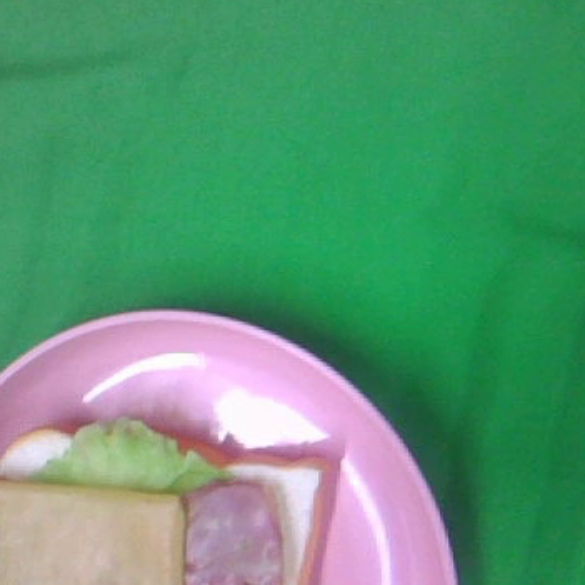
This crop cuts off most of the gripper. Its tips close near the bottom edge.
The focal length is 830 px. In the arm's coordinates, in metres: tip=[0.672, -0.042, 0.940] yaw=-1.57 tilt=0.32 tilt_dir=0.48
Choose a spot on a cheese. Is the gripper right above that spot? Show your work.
Cheese: at (82, 560)
Where the gripper would land: (337, 396)
Offset right in the image ≈ -0.094 m
Offset up in the image ≈ -0.064 m
Image right, in the arm's axes = (cos(yaw), sin(yaw)) = (cos(-1.57), sin(-1.57)) = (0.001, -1.000)
Image up, in the arm's axes = (-sin(yaw), cos(yaw)) = (1.000, 0.001)
Move = offset right × image right + offset up × image up = -0.094 × (0.001, -1.000) + (-0.064) × (1.000, 0.001) = (-0.064, 0.094) m
Target = tip + move = (0.672, -0.042) + (-0.064, 0.094) = (0.608, 0.052) m
Distance to move = √((-0.064)² + 0.094²) = 0.114 m
Lined up (within 0.02 m)? 0.114 ≥ 0.02, so no
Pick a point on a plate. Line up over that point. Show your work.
Plate: at (215, 379)
Where the gripper would land: (337, 396)
Offset right in the image ≈ -0.050 m
Offset up in the image ≈ 0.002 m
Image right, in the arm's axes = (cos(yaw), sin(yaw)) = (cos(-1.57), sin(-1.57)) = (0.001, -1.000)
Image up, in the arm's axes = (-sin(yaw), cos(yaw)) = (1.000, 0.001)
Move = offset right × image right + offset up × image up = -0.050 × (0.001, -1.000) + 0.002 × (1.000, 0.001) = (0.002, 0.050) m
Target = tip + move = (0.672, -0.042) + (0.002, 0.050) = (0.674, 0.008) m
Distance to move = √(0.002² + 0.050²) = 0.050 m
Lined up already (within 0.02 m)? 0.050 ≥ 0.02, so no
